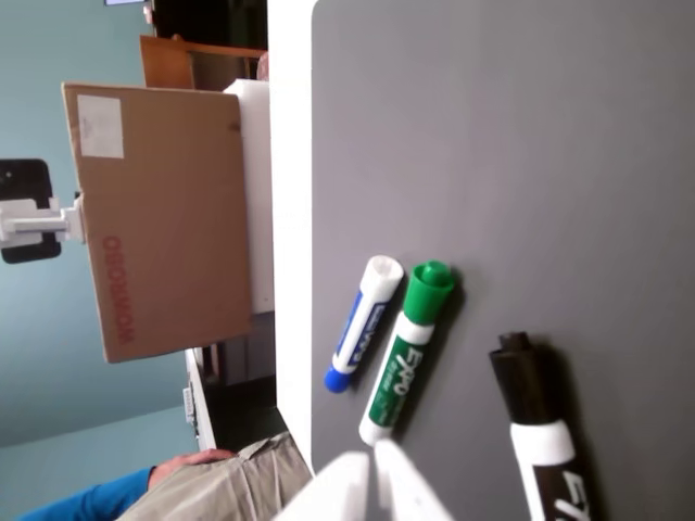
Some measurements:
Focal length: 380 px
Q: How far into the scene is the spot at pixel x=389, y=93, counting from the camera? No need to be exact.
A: 7 inches.
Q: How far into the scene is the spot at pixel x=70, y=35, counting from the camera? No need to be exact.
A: 85 inches.
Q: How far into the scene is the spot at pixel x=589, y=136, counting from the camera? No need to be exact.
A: 4 inches.
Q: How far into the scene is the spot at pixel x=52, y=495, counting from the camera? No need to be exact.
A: 90 inches.
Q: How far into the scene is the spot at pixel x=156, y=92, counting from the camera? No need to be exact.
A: 22 inches.
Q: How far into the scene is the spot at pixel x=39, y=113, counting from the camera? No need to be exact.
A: 86 inches.
